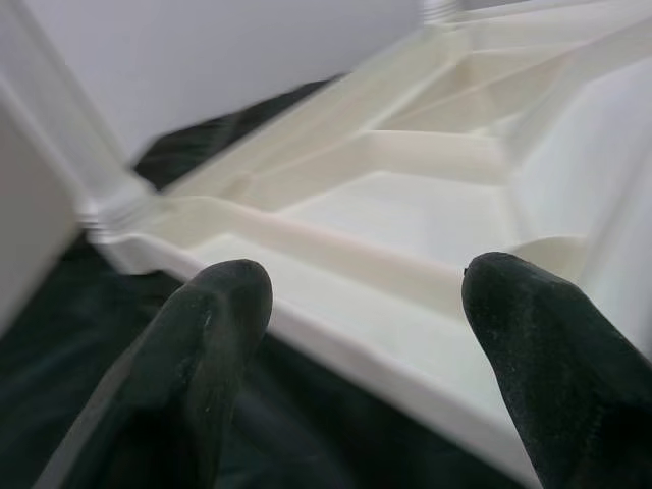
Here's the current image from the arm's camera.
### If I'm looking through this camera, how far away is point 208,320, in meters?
Estimated at 0.07 m.

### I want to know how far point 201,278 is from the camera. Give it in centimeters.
8 cm from the camera.

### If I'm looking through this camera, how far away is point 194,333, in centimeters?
Somewhere near 6 cm.

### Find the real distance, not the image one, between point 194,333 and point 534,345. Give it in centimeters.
Estimated: 6 cm.

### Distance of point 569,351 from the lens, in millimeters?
About 63 mm from the camera.

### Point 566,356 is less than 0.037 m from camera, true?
No

